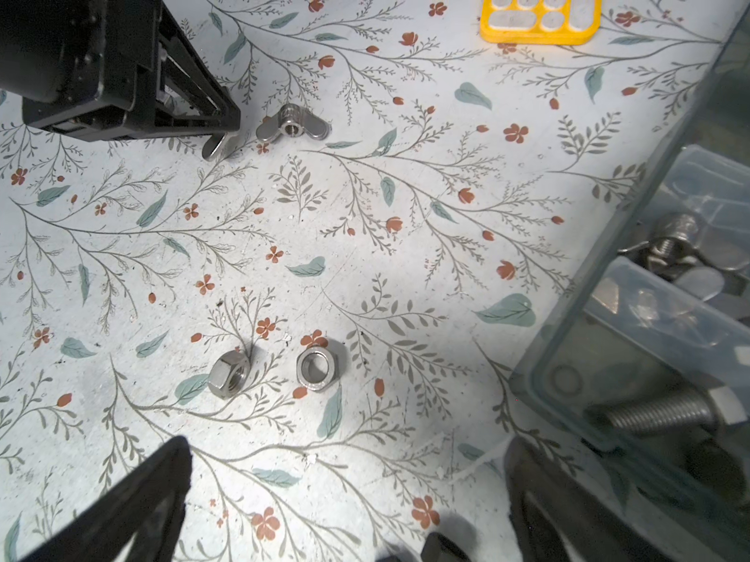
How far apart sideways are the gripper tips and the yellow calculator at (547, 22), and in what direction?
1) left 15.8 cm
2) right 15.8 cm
2
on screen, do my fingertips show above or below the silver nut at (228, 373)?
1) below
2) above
1
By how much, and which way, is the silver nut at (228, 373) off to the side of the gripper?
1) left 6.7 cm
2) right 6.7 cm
1
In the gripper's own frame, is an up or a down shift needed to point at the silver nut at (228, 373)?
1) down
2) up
1
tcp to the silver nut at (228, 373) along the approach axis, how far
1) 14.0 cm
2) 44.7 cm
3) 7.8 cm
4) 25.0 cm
3
